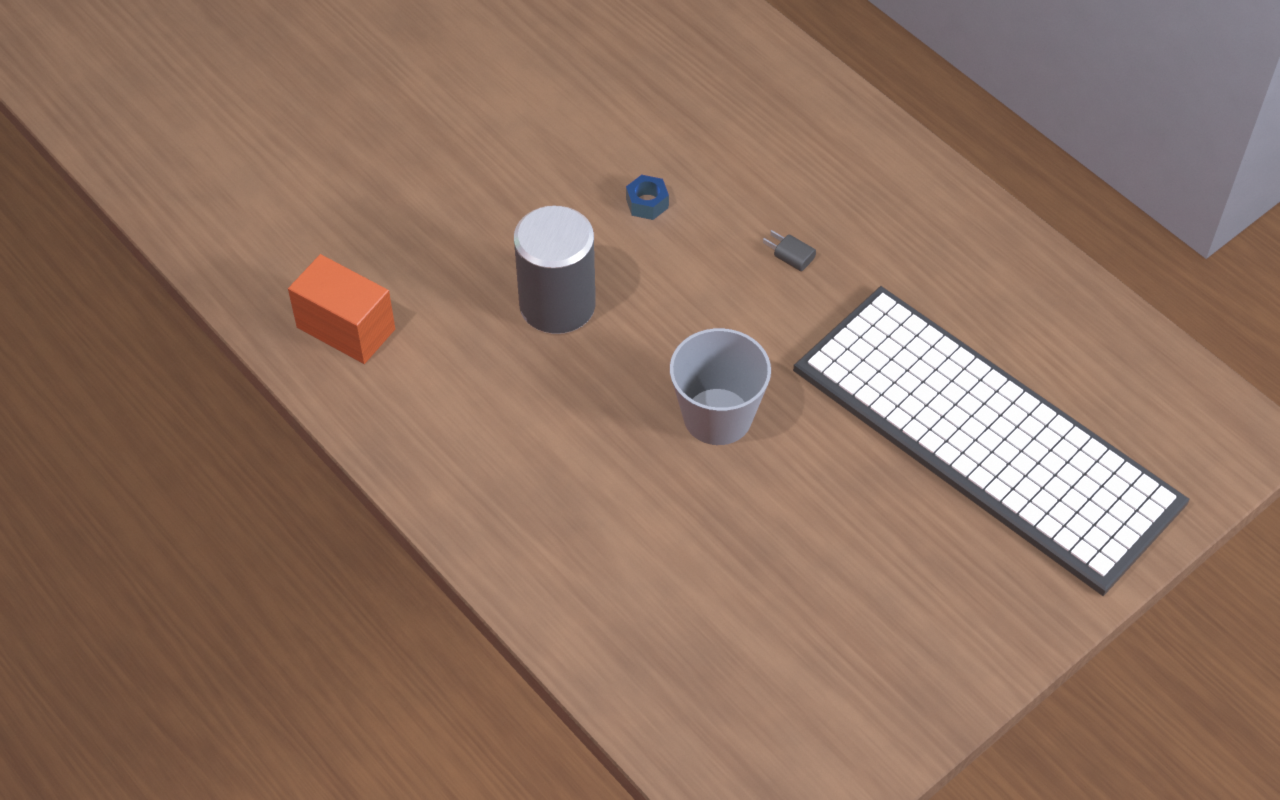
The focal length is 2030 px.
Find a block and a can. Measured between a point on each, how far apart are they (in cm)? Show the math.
Block: at (342, 308), depth ≈ 188.7 cm
Can: at (555, 269), depth ≈ 186.2 cm
Gap across the image ≈ 20.2 cm
Depth gap = 188.7 - 186.2 = 2.5 cm
Straight-line distance = √(gap across the image² + depth gap²) = √(20.2² + 2.5²) = 20.4 cm
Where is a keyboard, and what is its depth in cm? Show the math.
Position in the image: (993, 439)
Opposite edges: (839, 324), (1146, 548)
Apparent span = √((1146 - 839)² + (548 - 324)²) = 380 px
True span ≈ 35.5 cm
Distance = focal length × true span / apparent span = 2030 × 35.5 / 380 = 189.6 cm
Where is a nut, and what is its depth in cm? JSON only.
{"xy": [647, 188], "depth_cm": 204.1}
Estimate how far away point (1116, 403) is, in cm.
190.2
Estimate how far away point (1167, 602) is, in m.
2.703
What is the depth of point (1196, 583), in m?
2.719
